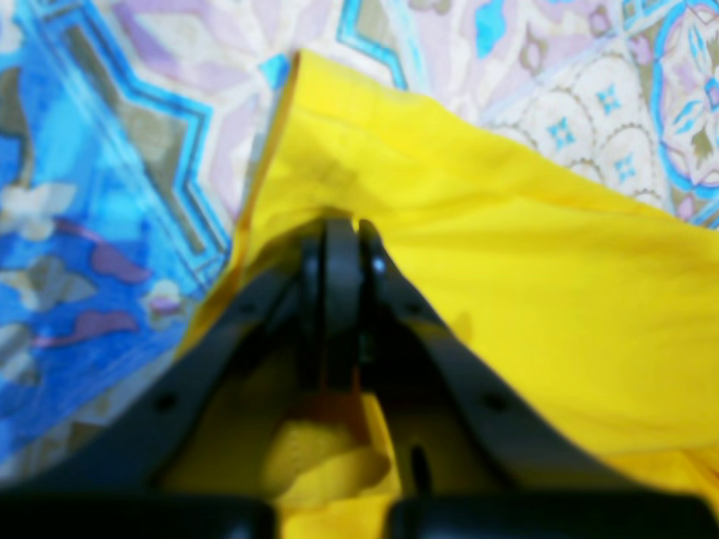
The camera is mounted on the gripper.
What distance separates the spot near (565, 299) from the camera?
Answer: ~0.145 metres
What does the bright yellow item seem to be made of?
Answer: It seems to be made of soft fabric.
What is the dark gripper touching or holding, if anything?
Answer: It seems to be the yellow cloth
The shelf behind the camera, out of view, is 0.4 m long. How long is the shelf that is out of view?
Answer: The shelf is 0.4 m long.
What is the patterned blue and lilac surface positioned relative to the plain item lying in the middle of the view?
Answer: The patterned surface is underneath the plain yellow cloth.
